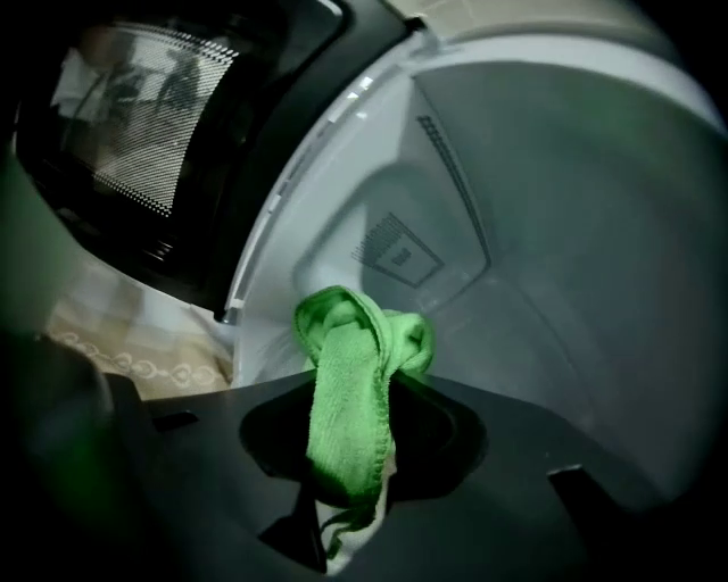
> Determine whether the spot at pixel (306,333) or the spot at pixel (502,355) is closer to the camera.
A: the spot at pixel (502,355)
B: the spot at pixel (306,333)
B
> What's the depth of the spot at pixel (415,242) in this frame?
A: 40.2 centimetres
B: 16.7 centimetres
C: 26.0 centimetres
B
> Estimate the real-world distance between the spot at pixel (502,355) and the spot at pixel (415,242).
A: 12.6 centimetres
B: 20.2 centimetres
C: 7.8 centimetres
B
> What's the distance from my viewpoint to the spot at pixel (478,277)?
A: 13.5 centimetres
B: 68.0 centimetres
C: 39.6 centimetres
D: 23.1 centimetres
D
> camera distance: the spot at pixel (325,224) less than the spot at pixel (512,364)?
A: Yes
B: No
A
